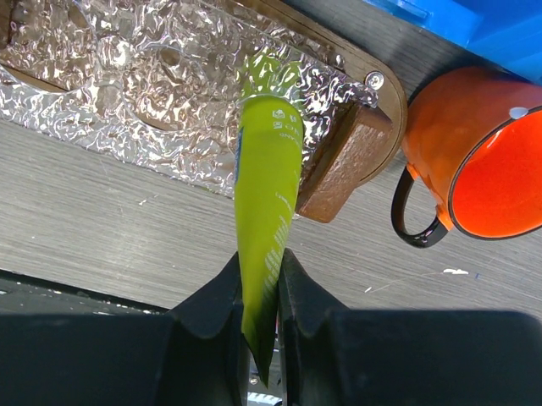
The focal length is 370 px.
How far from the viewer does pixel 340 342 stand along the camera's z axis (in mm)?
35

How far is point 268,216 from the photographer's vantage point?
113mm

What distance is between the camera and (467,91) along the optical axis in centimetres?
21.6

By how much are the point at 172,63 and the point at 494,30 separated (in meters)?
0.149

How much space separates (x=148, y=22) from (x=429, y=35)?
18.3cm

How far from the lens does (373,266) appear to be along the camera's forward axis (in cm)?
35.3

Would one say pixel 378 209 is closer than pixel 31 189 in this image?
No

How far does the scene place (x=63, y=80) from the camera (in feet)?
0.459

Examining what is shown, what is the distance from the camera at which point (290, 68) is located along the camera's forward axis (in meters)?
0.147

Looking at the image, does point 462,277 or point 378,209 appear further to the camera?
point 462,277

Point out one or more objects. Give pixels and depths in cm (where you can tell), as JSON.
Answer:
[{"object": "orange mug", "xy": [509, 161], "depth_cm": 25.8}, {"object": "yellow-green toothpaste tube", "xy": [263, 194], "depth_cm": 11.9}, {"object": "dark-brown oval tray", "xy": [390, 85], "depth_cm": 22.3}, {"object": "clear textured holder", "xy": [111, 76]}]

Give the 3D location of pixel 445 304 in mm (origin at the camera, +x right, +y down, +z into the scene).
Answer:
(191, 112, 399)

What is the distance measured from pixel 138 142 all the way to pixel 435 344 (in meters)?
0.148

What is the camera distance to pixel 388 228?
1.076 feet

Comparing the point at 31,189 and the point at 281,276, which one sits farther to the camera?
the point at 31,189

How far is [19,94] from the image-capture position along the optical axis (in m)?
0.140

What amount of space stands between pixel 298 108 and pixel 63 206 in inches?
8.64

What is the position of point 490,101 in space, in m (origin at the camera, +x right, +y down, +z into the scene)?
(0.119, -0.055, 0.198)
